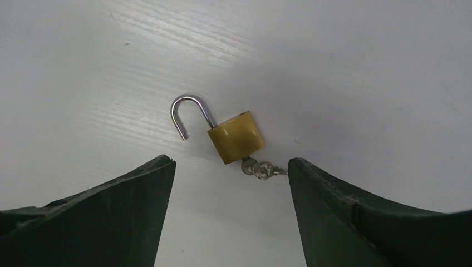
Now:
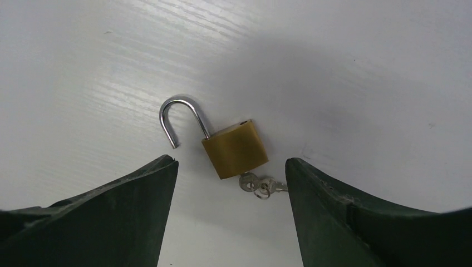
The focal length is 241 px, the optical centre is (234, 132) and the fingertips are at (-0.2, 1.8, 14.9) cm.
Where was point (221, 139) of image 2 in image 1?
[224, 129]
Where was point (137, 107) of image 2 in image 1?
[148, 107]
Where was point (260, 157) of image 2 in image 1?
[258, 143]
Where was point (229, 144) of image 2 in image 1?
[230, 133]
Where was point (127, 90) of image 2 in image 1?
[139, 91]
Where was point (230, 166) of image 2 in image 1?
[233, 152]
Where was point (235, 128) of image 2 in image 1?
[235, 119]
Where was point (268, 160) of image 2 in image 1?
[265, 145]
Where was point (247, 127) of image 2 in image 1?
[246, 117]
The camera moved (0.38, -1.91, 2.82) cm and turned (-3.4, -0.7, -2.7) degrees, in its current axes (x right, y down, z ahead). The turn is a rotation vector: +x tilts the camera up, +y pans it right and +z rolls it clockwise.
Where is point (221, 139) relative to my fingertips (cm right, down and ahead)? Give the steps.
Same point in image 1: (224, 129)
Lens distortion: small
With the camera's turn undone = (224, 129) rotated by (3.4, 0.7, 2.7) degrees = (227, 114)
Parallax in y = 114 - 139 = -25 px
Pixels from centre = 114 - 132 = -18 px
Depth = (focal length × move down - pixels from centre × move ahead) / parallax = (241 × (-1.91) - (-18) × 2.82) / (-25) = (-460.31 - (-50.76)) / (-25) = -409.55 / (-25) = 16.4 cm
Right of the camera = (x - centre x) × depth / focal length = (221 - 234) × 16.4 / 241 = -0.9 cm
Down from the camera = (y - centre y) × depth / focal length = (139 - 132) × 16.4 / 241 = 0.5 cm
Offset = (right, down, depth) - fingertips = (-0.9, 0.5, 16.4) - (-0.2, 1.8, 14.9) = (-0.7, -1.3, 1.5) cm
If I closed now, would that point be between the fingertips? no
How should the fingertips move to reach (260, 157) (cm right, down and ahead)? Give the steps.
Same point in image 1: (258, 143)
Lens distortion: small
With the camera's turn undone = (258, 143) rotated by (3.4, 0.7, 2.7) degrees = (261, 130)
Parallax in y = 130 - 157 = -27 px
Pixels from centre = 130 - 132 = -2 px
Depth = (focal length × move down - pixels from centre × move ahead) / parallax = (241 × (-1.91) - (-2) × 2.82) / (-27) = (-460.31 - (-5.64)) / (-27) = -454.67 / (-27) = 16.8 cm
Right of the camera = (x - centre x) × depth / focal length = (260 - 234) × 16.8 / 241 = 1.8 cm
Down from the camera = (y - centre y) × depth / focal length = (157 - 132) × 16.8 / 241 = 1.7 cm
Offset = (right, down, depth) - fingertips = (1.8, 1.7, 16.8) - (-0.2, 1.8, 14.9) = (2.0, -0.1, 1.9) cm
If I closed now, would that point be between the fingertips? maybe
